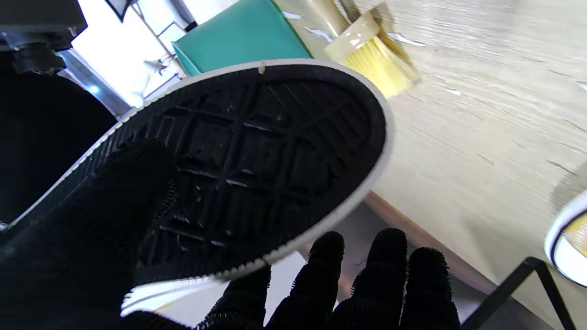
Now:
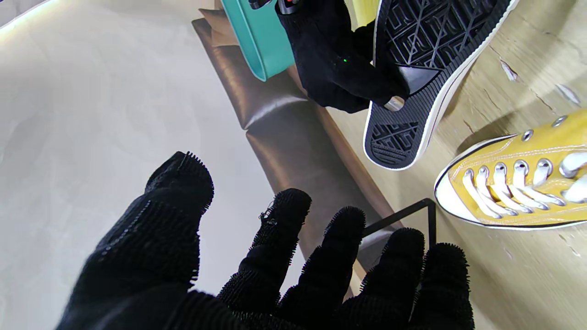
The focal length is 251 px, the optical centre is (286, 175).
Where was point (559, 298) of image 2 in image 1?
out of view
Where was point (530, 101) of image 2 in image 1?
out of view
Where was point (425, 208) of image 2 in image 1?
[534, 274]
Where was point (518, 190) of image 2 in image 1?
out of view
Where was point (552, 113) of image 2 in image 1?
out of view
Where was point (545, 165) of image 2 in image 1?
out of view
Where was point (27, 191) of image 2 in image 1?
out of view
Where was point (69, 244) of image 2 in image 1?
out of view
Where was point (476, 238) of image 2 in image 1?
out of view
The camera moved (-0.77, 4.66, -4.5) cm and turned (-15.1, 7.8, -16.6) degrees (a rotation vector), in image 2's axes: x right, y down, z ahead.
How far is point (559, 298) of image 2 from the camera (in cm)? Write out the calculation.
Match in image 1: out of view, so can't triangulate
Depth by eye: about 23.5 cm
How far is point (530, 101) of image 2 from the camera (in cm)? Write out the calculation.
Match in image 1: out of view, so can't triangulate
Depth by eye: about 19.2 cm
